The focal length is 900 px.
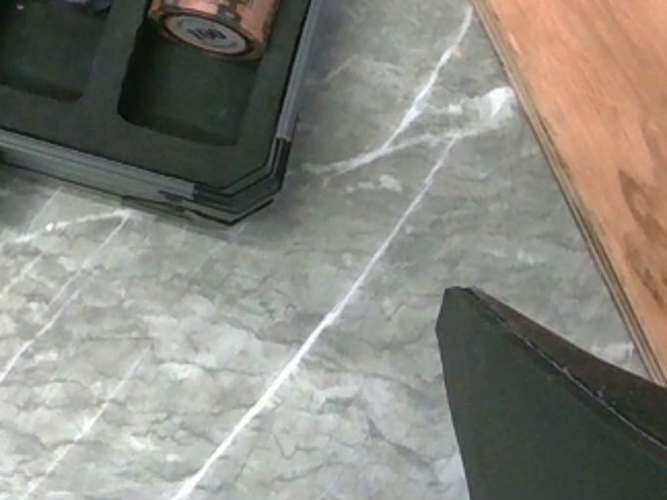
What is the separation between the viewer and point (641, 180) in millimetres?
355

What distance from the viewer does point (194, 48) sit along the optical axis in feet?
0.989

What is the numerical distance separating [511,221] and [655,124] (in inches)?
2.63

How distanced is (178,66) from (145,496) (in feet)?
0.490

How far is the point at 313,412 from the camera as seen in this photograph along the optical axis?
1.073 feet

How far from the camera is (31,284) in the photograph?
12.21 inches

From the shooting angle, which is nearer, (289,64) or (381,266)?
(289,64)

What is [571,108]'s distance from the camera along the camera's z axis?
353 millimetres

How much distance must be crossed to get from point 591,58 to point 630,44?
0.018m

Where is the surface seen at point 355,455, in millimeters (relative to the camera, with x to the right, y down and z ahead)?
(6, 73, 329)

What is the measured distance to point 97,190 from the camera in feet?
0.961

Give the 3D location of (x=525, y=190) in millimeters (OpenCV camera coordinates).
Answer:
(73, -24, 358)

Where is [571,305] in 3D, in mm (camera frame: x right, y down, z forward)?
(88, 20, 355)

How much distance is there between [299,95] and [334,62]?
2.59 inches

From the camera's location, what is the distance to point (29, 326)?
308mm

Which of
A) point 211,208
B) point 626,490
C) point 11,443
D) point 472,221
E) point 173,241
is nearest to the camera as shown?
point 626,490

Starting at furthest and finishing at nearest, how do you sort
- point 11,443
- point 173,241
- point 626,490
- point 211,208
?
1. point 173,241
2. point 11,443
3. point 211,208
4. point 626,490

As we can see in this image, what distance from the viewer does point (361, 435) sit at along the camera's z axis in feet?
1.082

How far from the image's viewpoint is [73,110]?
0.269 meters

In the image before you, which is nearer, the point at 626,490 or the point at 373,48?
the point at 626,490

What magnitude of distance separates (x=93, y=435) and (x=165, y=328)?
45 mm

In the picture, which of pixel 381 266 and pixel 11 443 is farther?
pixel 381 266

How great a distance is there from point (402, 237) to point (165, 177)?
0.106m
